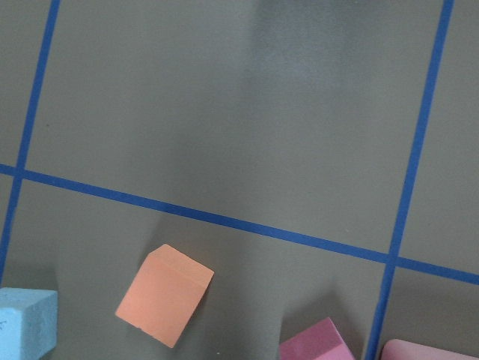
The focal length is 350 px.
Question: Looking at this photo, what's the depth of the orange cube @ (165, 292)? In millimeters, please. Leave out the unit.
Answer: 303

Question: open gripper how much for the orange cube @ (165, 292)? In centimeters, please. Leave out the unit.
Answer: 5.9

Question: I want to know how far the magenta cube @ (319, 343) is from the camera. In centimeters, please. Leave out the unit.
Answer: 31.5

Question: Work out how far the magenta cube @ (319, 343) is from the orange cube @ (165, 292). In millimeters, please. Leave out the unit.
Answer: 147

